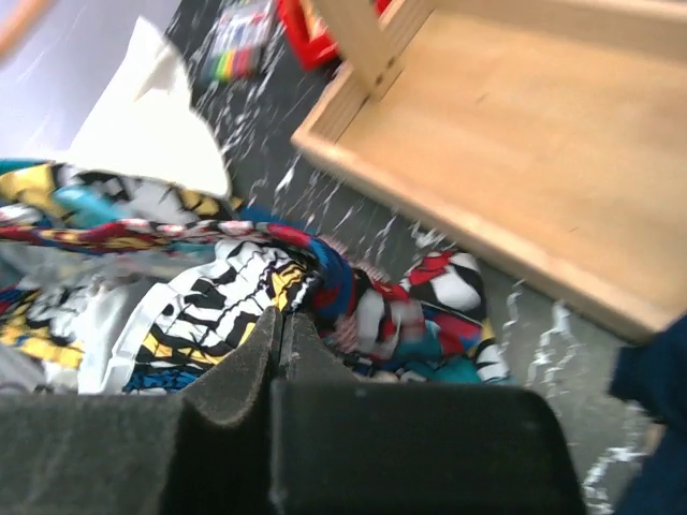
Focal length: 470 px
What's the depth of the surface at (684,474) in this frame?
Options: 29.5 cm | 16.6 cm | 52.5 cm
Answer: 29.5 cm
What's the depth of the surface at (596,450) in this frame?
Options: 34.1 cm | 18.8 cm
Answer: 34.1 cm
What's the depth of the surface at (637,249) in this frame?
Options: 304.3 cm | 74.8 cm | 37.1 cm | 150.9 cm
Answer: 37.1 cm
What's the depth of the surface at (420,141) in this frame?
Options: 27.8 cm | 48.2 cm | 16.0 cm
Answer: 48.2 cm
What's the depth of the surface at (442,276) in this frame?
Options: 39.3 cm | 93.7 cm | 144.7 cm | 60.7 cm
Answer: 39.3 cm
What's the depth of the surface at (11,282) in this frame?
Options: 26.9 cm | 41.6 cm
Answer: 26.9 cm
